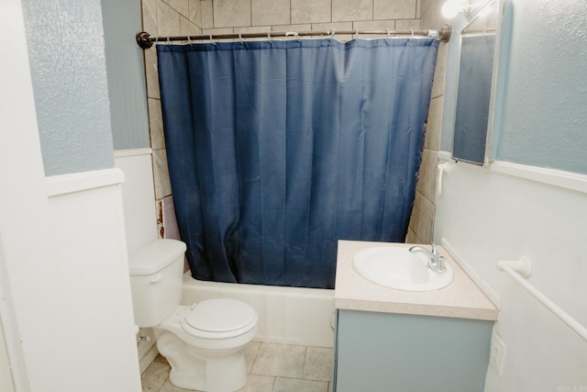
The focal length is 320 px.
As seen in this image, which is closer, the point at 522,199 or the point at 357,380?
the point at 522,199

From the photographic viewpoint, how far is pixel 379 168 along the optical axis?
187 centimetres

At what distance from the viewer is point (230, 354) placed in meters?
1.71

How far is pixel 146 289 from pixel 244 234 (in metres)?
0.67

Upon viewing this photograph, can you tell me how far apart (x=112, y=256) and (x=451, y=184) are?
1.42 meters

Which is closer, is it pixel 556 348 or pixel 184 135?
pixel 556 348

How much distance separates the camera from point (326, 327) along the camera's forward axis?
2.04 m

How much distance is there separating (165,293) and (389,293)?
1191 millimetres

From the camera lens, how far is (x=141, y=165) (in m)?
1.84

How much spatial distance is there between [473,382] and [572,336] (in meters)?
0.54

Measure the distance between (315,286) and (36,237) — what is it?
5.47ft

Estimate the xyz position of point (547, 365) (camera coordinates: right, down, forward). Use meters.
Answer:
(0.63, 0.42, 0.80)

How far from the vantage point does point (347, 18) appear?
2344 millimetres

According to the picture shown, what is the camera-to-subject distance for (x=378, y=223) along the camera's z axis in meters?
1.95

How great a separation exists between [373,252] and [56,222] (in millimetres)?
1260

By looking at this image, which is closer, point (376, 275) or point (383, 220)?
point (376, 275)

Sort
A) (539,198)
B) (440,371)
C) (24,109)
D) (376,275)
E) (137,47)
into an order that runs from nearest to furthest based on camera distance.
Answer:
(24,109)
(539,198)
(440,371)
(376,275)
(137,47)

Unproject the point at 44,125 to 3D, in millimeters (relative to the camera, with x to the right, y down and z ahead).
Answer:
(-563, -160, 727)

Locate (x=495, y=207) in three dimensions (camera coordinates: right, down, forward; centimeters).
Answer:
(69, 4, 110)

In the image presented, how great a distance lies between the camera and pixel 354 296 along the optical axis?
1.14 meters

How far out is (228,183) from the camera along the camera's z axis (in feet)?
6.61

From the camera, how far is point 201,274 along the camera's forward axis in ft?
7.26

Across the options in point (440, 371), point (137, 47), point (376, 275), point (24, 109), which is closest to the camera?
point (24, 109)
